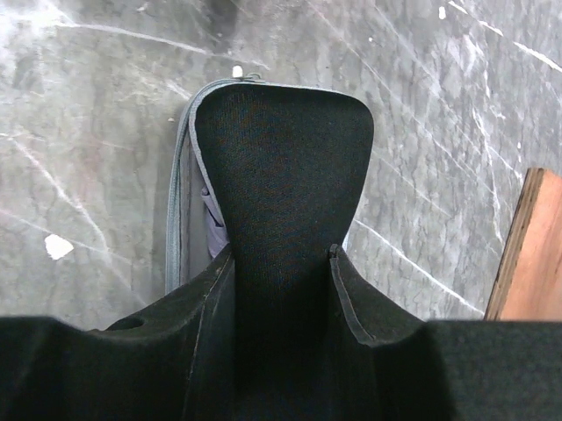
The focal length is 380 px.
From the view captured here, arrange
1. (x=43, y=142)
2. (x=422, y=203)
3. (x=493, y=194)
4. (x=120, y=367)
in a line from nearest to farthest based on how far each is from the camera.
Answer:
(x=120, y=367)
(x=43, y=142)
(x=422, y=203)
(x=493, y=194)

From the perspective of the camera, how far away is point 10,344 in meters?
0.035

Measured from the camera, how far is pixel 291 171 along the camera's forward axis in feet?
0.421

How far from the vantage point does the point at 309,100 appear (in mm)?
134

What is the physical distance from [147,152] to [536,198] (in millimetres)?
277

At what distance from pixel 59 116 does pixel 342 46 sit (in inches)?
5.45

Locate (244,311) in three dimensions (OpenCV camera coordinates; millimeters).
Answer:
(-11, 32, 123)

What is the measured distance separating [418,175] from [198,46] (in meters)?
0.150

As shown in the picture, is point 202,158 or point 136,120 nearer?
point 202,158

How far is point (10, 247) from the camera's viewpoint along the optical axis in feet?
0.490

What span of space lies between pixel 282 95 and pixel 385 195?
0.120 m

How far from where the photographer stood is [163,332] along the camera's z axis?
0.223 ft

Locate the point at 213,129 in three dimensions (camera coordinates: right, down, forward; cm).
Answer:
(-2.2, -2.6, 12.5)

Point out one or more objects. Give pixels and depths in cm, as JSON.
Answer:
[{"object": "silver-edged black umbrella", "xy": [281, 149], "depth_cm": 12.8}]

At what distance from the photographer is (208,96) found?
12.8 cm

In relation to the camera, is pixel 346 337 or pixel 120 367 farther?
pixel 346 337

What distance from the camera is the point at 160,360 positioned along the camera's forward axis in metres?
0.061

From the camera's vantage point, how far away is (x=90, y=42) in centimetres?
15.1
